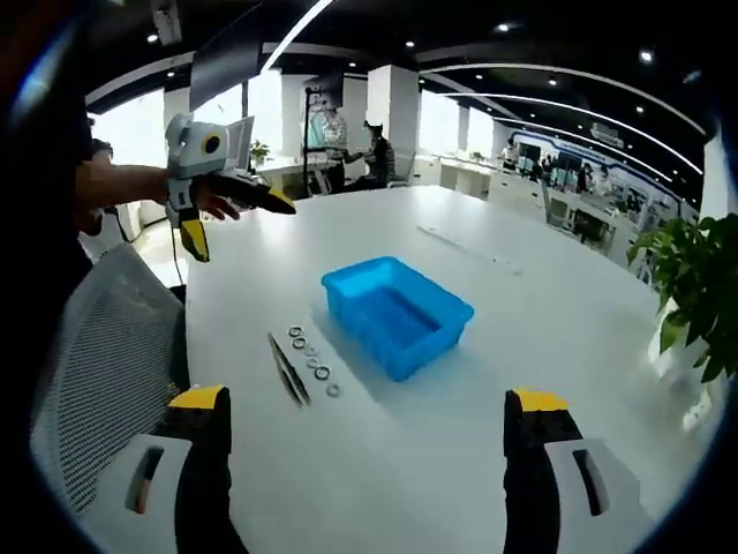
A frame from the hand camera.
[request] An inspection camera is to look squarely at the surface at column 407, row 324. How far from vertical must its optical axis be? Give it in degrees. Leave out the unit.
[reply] 1
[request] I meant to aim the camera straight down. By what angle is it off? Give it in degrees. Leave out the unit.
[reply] 58
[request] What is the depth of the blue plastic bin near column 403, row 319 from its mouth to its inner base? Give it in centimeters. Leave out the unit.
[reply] 5
